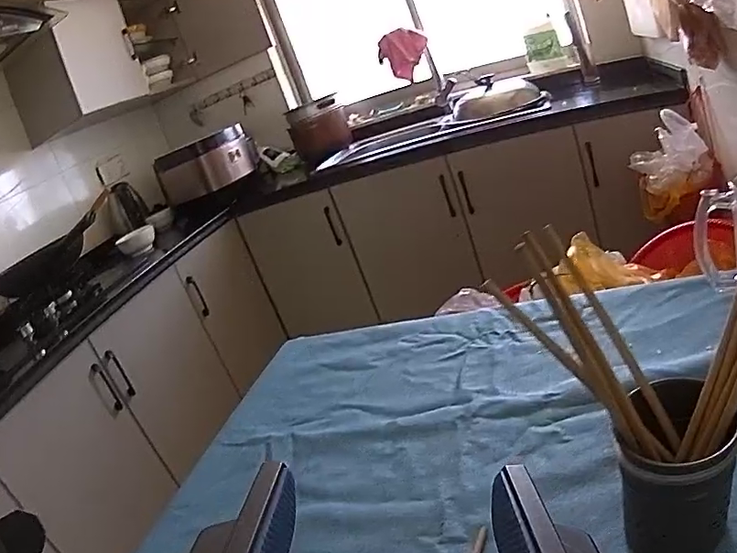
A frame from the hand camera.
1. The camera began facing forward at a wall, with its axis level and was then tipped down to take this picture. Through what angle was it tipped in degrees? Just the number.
20
